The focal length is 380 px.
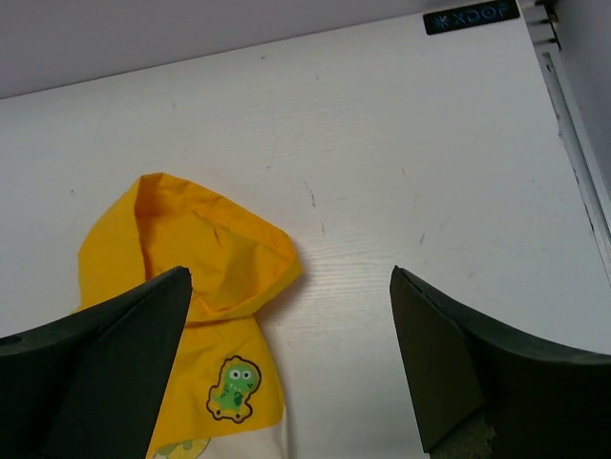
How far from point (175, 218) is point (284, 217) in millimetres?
121

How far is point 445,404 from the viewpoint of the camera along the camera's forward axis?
94mm

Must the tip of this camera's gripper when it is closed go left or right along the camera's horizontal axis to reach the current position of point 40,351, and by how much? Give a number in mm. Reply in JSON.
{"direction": "left", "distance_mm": 42}

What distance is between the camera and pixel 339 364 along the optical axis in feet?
1.24

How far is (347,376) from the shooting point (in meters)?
0.38

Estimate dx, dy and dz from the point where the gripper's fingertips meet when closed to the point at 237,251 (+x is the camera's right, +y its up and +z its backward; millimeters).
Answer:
(-62, 0, -224)

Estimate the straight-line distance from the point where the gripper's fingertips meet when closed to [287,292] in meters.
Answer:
0.26

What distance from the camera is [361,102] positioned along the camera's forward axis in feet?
1.49

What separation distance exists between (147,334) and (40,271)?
0.46m

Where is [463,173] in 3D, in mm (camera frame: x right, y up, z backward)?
(174, 68, -410)

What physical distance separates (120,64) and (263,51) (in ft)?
0.67

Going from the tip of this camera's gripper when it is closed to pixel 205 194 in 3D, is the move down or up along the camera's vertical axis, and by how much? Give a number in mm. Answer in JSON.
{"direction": "up", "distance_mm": 63}

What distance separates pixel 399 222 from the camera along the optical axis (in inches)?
16.04

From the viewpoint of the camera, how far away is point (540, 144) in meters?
0.40

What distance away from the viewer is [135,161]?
486 mm

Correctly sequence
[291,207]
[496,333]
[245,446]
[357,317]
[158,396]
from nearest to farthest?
[496,333] < [158,396] < [245,446] < [357,317] < [291,207]

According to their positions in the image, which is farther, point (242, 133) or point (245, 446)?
point (242, 133)

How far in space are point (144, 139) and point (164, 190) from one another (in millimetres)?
119

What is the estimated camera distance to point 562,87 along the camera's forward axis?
43.2cm

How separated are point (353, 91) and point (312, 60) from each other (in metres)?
0.07

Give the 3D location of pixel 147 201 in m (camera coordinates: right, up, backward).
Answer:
(-0.177, 0.038, -0.417)

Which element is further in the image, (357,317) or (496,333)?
(357,317)

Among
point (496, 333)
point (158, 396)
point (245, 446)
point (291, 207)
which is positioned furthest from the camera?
point (291, 207)

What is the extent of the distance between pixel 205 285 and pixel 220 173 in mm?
161

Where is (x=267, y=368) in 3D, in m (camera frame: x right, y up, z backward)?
(-0.036, -0.126, -0.353)

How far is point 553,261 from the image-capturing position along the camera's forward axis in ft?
1.22

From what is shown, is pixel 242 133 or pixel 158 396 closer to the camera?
pixel 158 396
